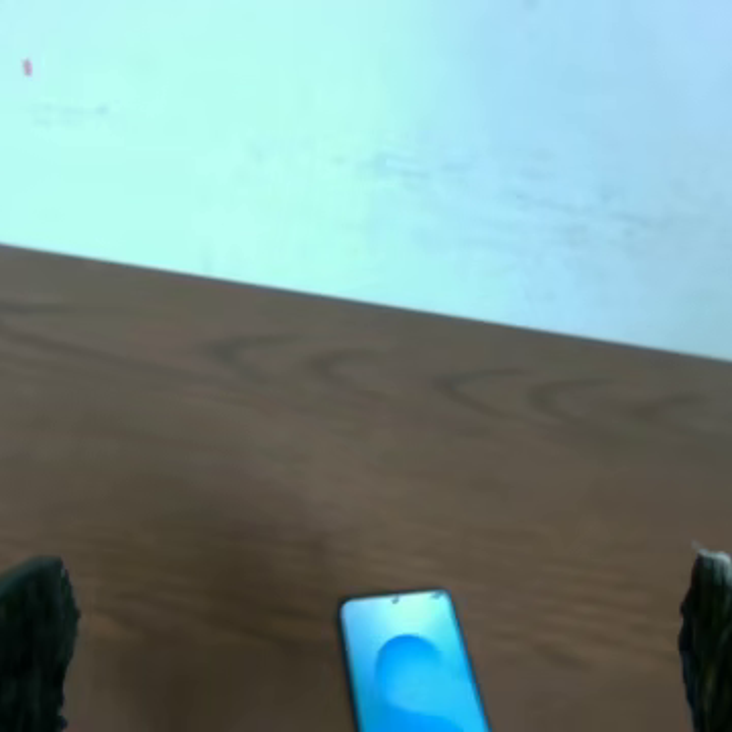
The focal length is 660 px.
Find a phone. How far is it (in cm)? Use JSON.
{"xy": [415, 694], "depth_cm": 38.2}
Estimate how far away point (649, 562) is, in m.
0.504
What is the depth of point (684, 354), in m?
0.731
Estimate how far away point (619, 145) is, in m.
0.568
